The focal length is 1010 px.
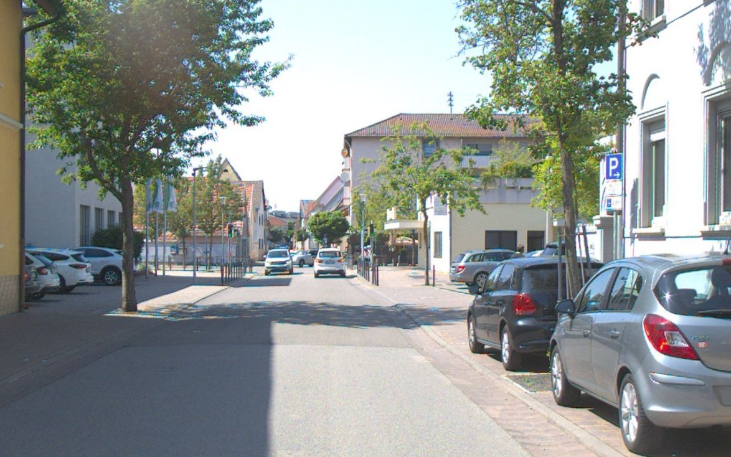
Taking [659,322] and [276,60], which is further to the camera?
[276,60]

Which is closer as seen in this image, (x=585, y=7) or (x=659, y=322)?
(x=659, y=322)

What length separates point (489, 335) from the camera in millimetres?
15151

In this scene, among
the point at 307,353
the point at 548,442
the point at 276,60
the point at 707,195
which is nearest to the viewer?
the point at 548,442

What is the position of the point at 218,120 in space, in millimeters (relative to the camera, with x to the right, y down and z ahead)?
(-4189, -2924, 28664)

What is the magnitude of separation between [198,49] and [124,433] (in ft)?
61.0

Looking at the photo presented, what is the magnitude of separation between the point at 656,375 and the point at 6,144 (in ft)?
60.8

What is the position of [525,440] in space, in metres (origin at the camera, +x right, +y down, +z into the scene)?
(1.42, 1.79, 8.89)

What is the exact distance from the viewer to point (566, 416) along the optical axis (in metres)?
9.72

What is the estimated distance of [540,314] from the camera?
13.0 meters

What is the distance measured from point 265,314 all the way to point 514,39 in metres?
13.1

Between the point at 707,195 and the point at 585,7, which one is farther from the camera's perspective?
the point at 707,195

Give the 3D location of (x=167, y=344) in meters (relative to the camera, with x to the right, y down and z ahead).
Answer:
(-3.52, 1.97, 17.73)

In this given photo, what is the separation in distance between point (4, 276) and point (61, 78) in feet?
24.0

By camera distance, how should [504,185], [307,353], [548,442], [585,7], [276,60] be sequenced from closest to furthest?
[548,442] < [585,7] < [307,353] < [276,60] < [504,185]

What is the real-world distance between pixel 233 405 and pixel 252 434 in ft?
5.86

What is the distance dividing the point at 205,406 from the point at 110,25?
1449cm

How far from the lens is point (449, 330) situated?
19.5m

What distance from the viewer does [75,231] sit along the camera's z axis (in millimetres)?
44780

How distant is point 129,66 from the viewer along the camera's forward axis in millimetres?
23658

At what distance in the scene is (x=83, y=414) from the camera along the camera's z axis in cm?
1066

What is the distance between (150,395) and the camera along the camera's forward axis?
11.7 metres

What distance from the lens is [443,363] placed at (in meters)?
14.5
